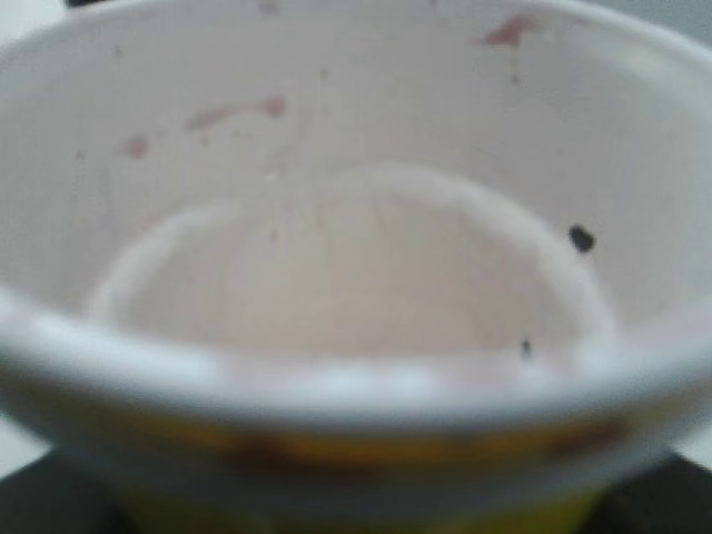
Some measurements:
**Question:** Depth to the point at <663, 488>, please. (Unit: centimeters) Digits only.
**Answer:** 6.3

